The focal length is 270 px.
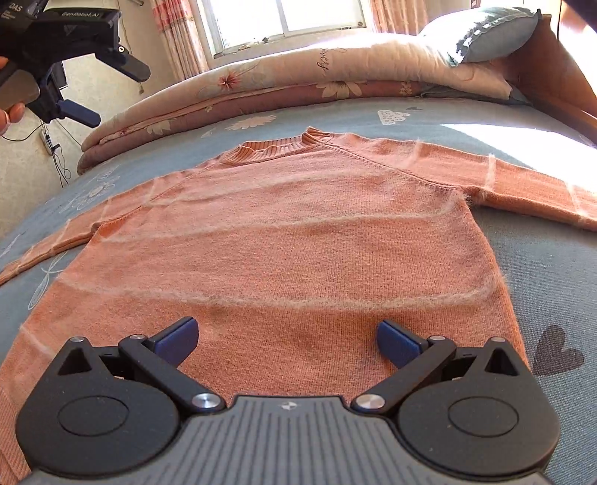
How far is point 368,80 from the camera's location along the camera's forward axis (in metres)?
0.704

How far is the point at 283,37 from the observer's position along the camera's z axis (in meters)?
1.892

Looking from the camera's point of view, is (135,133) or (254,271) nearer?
(254,271)

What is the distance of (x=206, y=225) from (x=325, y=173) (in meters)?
0.144

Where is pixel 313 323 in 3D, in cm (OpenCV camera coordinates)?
(1.5, 3.9, 15.9)

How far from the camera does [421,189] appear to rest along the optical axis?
23.4 cm

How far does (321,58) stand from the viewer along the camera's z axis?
2.207 ft

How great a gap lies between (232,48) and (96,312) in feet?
8.886

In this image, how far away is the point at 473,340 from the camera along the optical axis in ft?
0.393

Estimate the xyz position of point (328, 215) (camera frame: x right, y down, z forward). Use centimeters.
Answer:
(3.4, -3.6, 23.5)

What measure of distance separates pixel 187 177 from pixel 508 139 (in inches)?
21.90

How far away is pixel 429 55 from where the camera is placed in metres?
0.573

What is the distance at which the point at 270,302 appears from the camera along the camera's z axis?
177 millimetres

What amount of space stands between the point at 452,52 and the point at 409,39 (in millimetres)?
163

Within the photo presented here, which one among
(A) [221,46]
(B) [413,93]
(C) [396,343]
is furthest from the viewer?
(A) [221,46]

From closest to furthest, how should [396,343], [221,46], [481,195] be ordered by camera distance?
[396,343], [481,195], [221,46]

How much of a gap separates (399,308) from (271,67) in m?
0.863

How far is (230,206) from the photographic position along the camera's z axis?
30.3 cm

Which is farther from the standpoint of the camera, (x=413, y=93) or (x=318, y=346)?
(x=413, y=93)

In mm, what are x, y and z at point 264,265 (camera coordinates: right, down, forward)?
(-18, 7, 208)

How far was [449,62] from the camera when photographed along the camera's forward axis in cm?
55.3

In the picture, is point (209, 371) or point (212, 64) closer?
point (209, 371)

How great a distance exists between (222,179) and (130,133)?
3.230 feet
